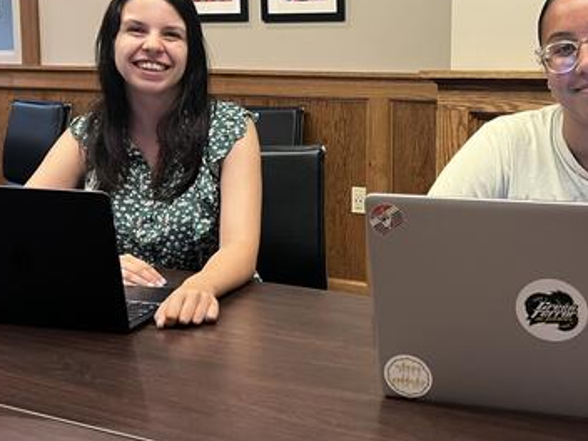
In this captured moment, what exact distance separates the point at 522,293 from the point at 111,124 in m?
1.18

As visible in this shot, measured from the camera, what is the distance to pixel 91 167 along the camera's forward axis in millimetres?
1781

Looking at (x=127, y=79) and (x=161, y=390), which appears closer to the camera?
(x=161, y=390)

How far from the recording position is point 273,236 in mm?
1677

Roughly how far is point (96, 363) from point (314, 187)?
0.68m

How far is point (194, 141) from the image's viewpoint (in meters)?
1.71

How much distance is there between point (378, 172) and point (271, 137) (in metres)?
0.62

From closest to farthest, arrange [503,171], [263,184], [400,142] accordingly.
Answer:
[503,171] → [263,184] → [400,142]

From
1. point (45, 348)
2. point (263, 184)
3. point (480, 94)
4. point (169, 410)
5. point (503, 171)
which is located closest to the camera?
point (169, 410)

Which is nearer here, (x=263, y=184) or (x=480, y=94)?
(x=263, y=184)

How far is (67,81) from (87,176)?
2.35 metres

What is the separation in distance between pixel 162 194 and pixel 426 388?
3.10 feet

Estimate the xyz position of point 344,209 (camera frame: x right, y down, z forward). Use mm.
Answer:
(213, -46, 3398)

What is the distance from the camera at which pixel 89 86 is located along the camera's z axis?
389cm

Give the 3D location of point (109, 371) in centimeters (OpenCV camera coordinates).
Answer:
(-22, 18, 105)

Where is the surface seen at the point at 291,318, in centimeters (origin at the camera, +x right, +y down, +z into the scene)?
(0, 14, 124)

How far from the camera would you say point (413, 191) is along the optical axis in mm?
3237

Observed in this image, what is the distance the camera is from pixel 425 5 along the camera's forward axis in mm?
3129

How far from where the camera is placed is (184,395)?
3.19ft

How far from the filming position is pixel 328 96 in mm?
3362

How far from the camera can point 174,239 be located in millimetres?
1694

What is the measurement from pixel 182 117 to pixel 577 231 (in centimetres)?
114

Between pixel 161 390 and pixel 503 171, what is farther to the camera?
pixel 503 171
